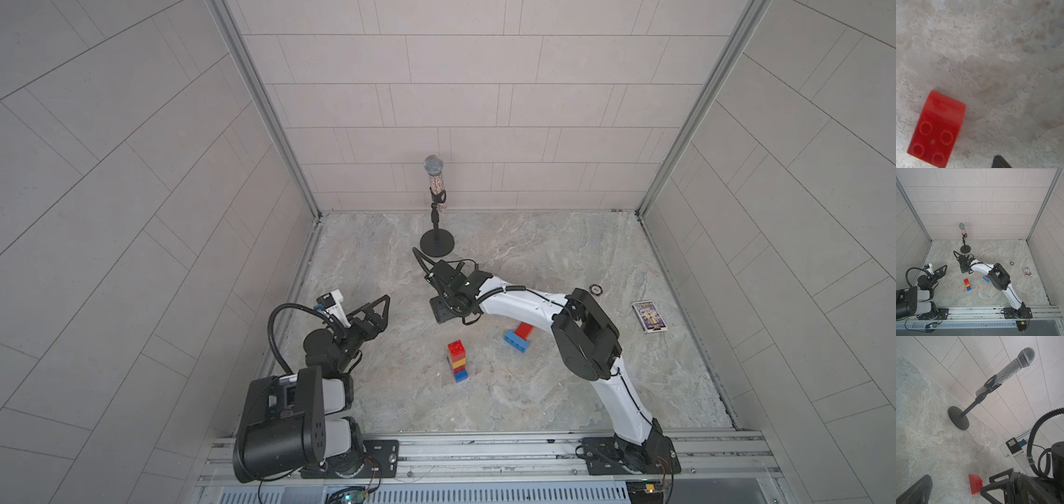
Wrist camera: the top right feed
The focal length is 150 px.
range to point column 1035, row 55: 141 millimetres
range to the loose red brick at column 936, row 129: 104 millimetres
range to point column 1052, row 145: 146 millimetres
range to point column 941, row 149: 105 millimetres
